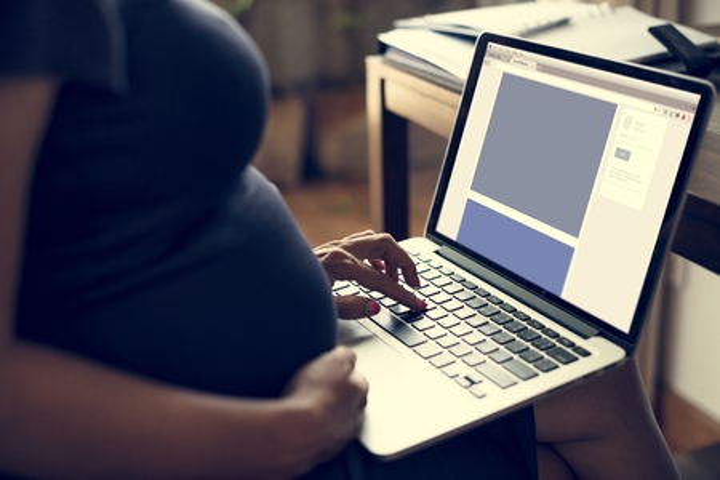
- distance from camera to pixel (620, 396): 101 cm
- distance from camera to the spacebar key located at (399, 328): 101 cm
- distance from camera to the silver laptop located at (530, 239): 104 cm
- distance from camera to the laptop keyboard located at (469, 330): 100 cm
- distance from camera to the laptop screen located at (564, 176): 101 cm
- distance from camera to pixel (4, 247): 74 cm
